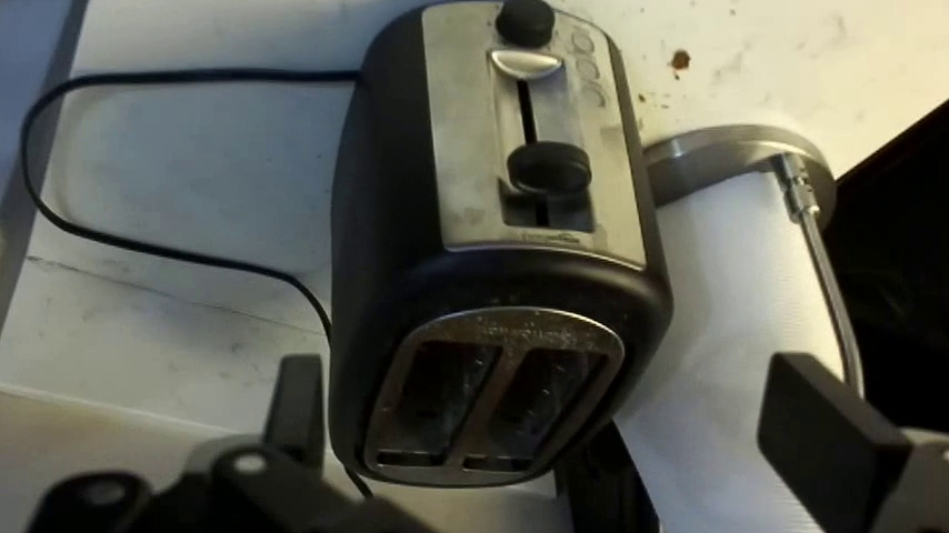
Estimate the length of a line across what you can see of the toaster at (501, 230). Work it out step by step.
Physical size ≈ 26.6 cm
Edges: (501, 1), (501, 484)
Apparent size = 484 - 1 = 483 px
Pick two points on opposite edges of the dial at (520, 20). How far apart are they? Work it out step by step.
Physical size ≈ 2.7 cm
Edges: (499, 13), (553, 31)
Apparent size = √((553 - 499)² + (31 - 13)²) = 57 px
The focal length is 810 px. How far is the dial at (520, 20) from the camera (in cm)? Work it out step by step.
Distance from the camera = focal length × physical size / apparent size = 810 × 2.7 / 57 = 38.4 cm
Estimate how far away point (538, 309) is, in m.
0.346
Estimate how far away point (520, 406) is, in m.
0.439
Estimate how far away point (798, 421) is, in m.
0.150
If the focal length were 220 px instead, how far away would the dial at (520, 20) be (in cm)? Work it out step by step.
Distance from the camera = focal length × physical size / apparent size = 220 × 2.7 / 57 = 10.4 cm
